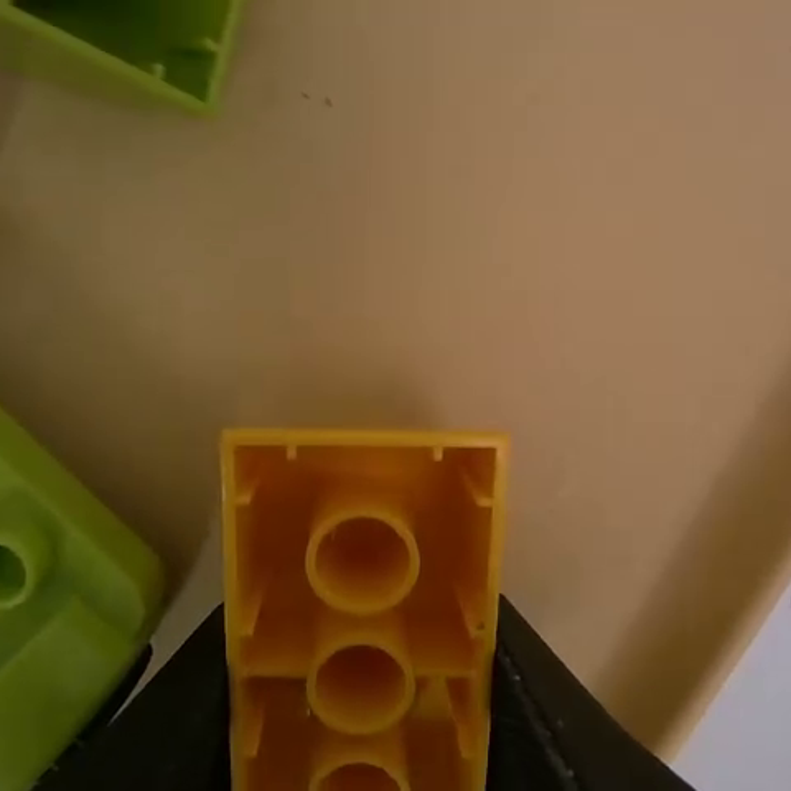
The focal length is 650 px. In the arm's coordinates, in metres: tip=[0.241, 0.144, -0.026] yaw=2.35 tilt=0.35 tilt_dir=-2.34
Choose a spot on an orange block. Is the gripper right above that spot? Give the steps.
Orange block: pixel (366, 534)
Going straight down, the gripper lands at: (360, 635)
Offset right in the image ≈ 0.001 m
Offset up in the image ≈ 0.018 m
Image right, in the arm's axes = (cos(yaw), sin(yaw)) = (cos(2.35), sin(2.35)) = (-0.703, 0.711)
Image up, in the arm's axes = (-sin(yaw), cos(yaw)) = (-0.711, -0.703)
Move = offset right * image right + offset up * image up = 0.001 * (-0.703, 0.711) + 0.018 * (-0.711, -0.703) = (-0.014, -0.012) m
New position = tip + move = (0.241, 0.144) + (-0.014, -0.012) = (0.227, 0.132) m
Length of the move = sqrt((-0.014)^2 + (-0.012)^2) = 0.018 m
Lined up (within 0.02 m)? 0.018 < 0.02, so yes
